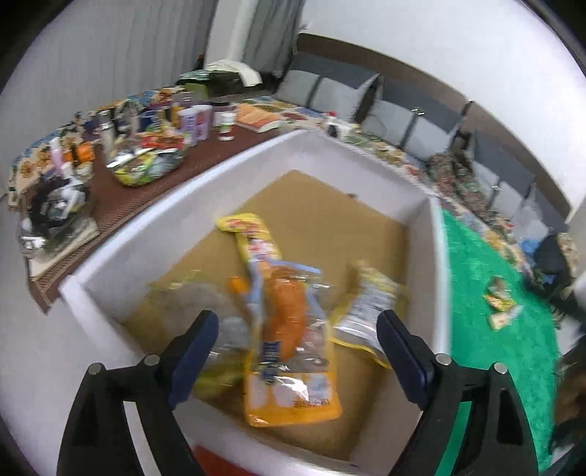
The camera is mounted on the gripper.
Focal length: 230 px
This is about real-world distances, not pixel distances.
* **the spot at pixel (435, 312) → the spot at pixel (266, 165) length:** 33 cm
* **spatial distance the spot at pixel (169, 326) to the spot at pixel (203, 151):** 61 cm
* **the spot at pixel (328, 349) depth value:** 20 cm
